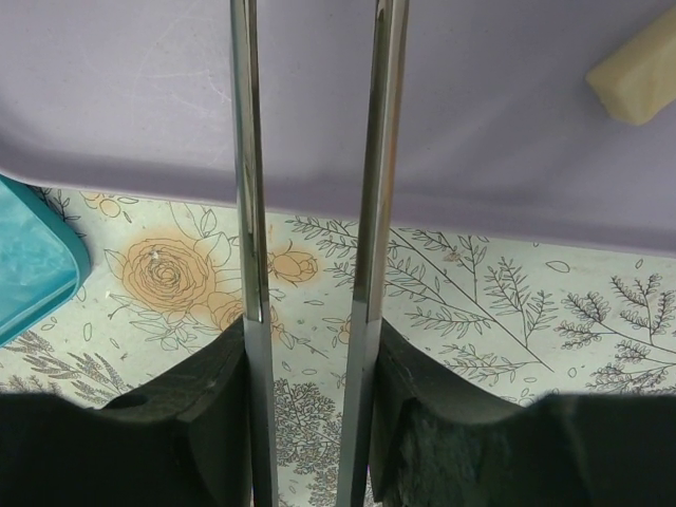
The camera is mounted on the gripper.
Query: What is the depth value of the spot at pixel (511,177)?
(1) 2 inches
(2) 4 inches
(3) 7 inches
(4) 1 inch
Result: (3) 7 inches
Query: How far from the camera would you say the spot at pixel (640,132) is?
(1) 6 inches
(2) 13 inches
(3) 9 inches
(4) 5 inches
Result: (1) 6 inches
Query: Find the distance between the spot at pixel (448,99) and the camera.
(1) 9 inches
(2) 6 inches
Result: (2) 6 inches
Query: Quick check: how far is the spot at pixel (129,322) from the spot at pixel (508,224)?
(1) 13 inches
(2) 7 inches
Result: (2) 7 inches
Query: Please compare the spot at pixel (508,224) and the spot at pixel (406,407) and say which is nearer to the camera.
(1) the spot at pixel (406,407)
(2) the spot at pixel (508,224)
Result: (1) the spot at pixel (406,407)
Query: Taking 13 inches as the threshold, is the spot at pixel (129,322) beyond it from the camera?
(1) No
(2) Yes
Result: (1) No
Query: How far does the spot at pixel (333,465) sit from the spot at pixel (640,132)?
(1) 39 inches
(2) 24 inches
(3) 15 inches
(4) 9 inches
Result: (4) 9 inches
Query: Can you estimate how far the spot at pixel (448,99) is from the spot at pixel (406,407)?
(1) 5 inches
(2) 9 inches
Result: (1) 5 inches
